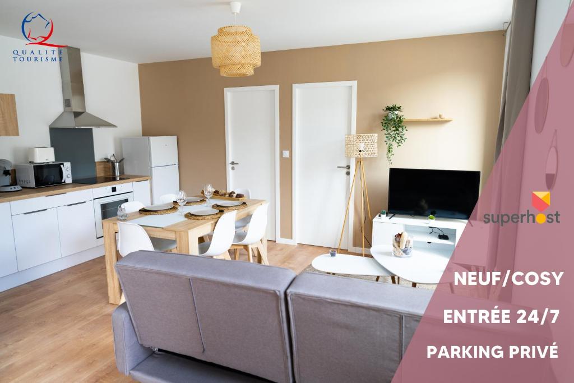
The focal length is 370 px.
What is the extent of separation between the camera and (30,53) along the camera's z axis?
435 cm

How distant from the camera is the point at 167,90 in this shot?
565 centimetres

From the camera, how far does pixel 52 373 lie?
7.97 ft

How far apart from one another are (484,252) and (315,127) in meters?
2.40

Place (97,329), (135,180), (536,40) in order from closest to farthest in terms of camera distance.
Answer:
(536,40), (97,329), (135,180)

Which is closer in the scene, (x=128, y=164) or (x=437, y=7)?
(x=437, y=7)

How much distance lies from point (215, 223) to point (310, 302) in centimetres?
197

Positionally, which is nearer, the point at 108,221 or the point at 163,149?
the point at 108,221

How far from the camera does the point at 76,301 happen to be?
346cm

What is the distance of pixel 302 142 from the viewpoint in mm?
4906

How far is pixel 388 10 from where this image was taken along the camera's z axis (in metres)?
3.30

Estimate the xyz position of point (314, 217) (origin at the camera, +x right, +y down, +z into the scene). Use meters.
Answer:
(0.37, 0.34, 5.00)

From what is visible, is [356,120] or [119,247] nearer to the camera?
[119,247]

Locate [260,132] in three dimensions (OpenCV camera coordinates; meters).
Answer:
(-0.36, -0.81, 5.16)

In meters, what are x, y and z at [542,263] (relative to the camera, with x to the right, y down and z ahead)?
(1.37, 0.39, 2.00)

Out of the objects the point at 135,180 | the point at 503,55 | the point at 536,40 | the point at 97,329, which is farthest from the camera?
the point at 135,180

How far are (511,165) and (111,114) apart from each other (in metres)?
5.06

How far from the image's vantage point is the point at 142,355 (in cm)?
198

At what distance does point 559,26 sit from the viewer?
72.4 inches

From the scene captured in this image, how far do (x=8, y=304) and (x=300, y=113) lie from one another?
12.1ft

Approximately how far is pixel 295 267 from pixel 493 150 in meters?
2.53

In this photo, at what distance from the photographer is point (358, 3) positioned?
3115 millimetres

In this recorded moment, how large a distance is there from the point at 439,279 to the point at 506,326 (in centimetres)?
162
